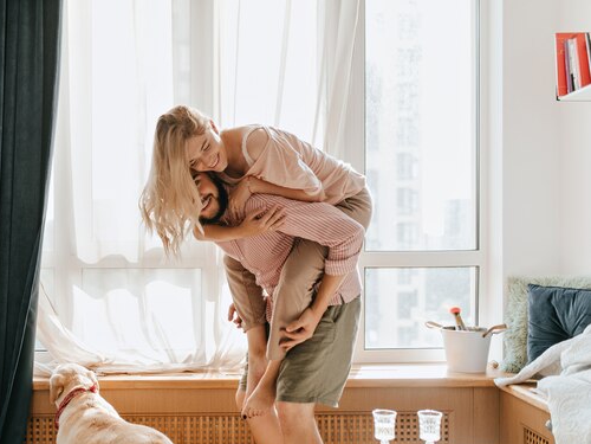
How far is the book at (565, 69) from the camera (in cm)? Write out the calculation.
Edge pixels: (563, 32), (565, 95)
Actual size: about 20.9 cm
Apparent size = sqrt((565 - 563)^2 + (95 - 32)^2) = 63 px
Focal length: about 740 px
Distance from the camera = focal length * actual size / apparent size = 740 * 20.9 / 63 = 245.5 cm
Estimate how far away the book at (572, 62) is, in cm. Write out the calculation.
Edge pixels: (569, 38), (575, 90)
Actual size: about 17.1 cm
Apparent size = sqrt((575 - 569)^2 + (90 - 38)^2) = 52 px
Distance from the camera = focal length * actual size / apparent size = 740 * 17.1 / 52 = 243.3 cm
